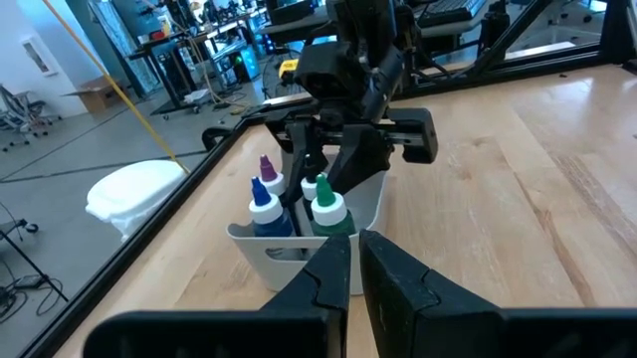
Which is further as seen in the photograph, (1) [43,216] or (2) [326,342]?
(1) [43,216]

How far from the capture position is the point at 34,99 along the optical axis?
4.691 m

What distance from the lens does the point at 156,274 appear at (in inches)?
16.27

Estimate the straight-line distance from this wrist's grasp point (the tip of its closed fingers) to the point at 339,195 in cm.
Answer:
16.6

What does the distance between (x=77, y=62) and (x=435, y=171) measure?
5.941 meters

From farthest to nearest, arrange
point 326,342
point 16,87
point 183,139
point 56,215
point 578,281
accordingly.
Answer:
point 16,87, point 183,139, point 56,215, point 578,281, point 326,342

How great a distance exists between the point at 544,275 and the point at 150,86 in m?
5.201

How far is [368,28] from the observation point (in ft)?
0.991

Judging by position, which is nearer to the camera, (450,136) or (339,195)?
(339,195)

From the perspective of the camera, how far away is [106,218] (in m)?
1.227

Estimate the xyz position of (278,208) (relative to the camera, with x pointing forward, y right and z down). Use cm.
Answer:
(28.8, -3.8, 2.2)

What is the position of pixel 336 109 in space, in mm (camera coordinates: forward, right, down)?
(311, 15, -71)

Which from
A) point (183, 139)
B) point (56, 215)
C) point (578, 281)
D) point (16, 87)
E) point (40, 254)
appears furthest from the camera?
point (16, 87)

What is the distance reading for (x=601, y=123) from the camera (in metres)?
0.438

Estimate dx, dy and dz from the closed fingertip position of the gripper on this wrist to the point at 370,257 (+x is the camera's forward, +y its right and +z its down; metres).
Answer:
(-0.021, 0.004, 0.001)

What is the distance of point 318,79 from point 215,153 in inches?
17.98

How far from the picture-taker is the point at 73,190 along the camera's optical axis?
294.1 centimetres

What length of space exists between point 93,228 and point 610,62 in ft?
9.112

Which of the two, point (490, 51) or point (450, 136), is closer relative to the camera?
point (450, 136)

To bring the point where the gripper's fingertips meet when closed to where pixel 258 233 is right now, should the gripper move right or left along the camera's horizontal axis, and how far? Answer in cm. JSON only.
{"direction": "left", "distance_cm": 6.6}

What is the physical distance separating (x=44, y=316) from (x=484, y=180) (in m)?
2.146

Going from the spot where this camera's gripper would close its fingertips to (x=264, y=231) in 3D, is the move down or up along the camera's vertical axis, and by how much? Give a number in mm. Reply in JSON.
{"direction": "down", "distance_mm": 23}

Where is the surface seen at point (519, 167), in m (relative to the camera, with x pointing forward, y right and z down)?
(0.404, 0.249, -0.020)

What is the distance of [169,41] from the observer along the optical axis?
12.668 ft

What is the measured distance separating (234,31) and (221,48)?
29.0 cm

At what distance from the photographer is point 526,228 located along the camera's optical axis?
0.322 meters

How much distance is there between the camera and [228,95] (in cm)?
413.0
